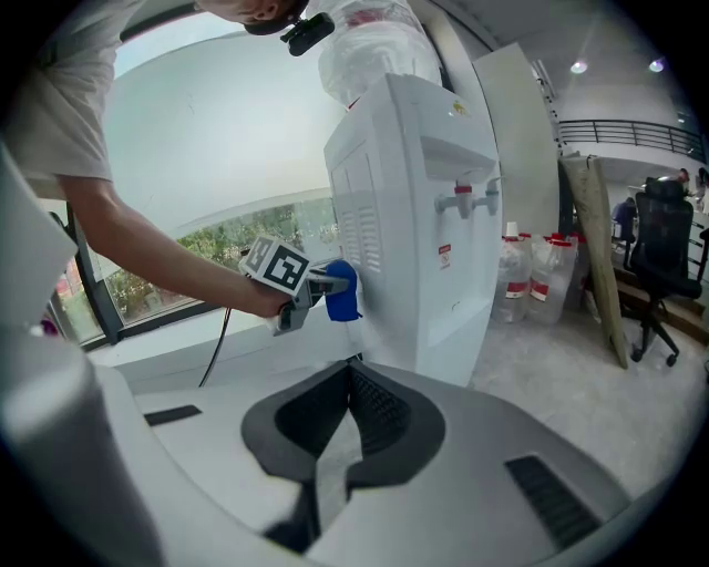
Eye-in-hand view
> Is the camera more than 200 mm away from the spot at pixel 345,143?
Yes.
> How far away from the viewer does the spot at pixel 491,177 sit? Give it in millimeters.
248 mm, roughly.
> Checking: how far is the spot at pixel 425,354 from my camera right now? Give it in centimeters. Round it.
About 28 cm from the camera.
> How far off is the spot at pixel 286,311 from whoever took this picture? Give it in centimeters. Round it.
The spot at pixel 286,311 sits about 27 cm away.
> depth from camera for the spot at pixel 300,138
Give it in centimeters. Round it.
About 65 cm.
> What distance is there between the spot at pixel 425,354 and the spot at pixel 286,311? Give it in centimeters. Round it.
About 26 cm, straight-line.
